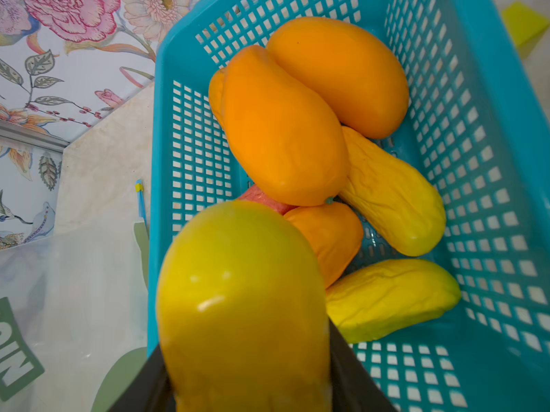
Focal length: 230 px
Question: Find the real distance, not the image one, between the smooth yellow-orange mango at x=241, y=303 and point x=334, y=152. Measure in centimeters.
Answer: Around 12.3 centimeters.

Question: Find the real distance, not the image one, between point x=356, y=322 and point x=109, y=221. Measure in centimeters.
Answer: Around 47.5 centimeters.

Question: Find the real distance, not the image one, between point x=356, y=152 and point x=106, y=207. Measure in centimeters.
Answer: Around 49.7 centimeters.

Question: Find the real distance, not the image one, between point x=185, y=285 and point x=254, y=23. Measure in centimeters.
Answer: Around 26.9 centimeters.

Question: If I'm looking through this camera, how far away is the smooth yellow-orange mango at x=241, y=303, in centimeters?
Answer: I'd say 5.9 centimeters.

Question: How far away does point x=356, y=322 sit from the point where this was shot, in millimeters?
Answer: Estimated at 181 millimeters.

